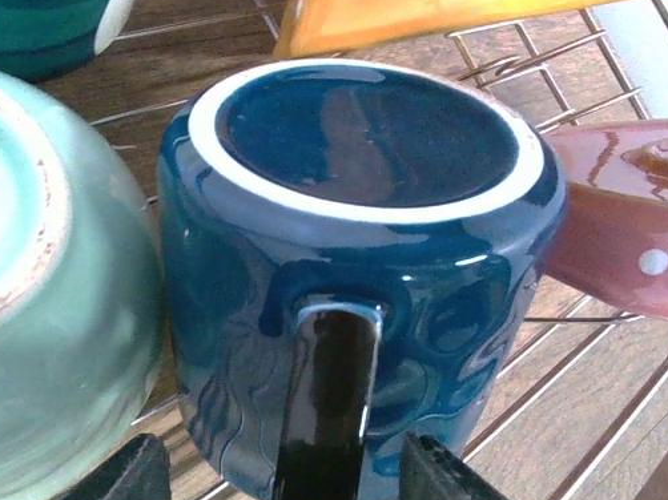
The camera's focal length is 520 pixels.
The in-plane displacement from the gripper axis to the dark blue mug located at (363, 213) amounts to 1.2 cm to the right and 4.6 cm up.
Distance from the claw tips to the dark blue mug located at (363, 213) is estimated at 4.8 cm.
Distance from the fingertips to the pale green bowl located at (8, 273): 5.9 cm.
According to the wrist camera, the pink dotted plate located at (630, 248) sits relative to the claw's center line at 2.8 cm up.
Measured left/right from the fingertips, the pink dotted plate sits 7.9 cm to the right.
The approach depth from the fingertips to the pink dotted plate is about 4.0 cm.
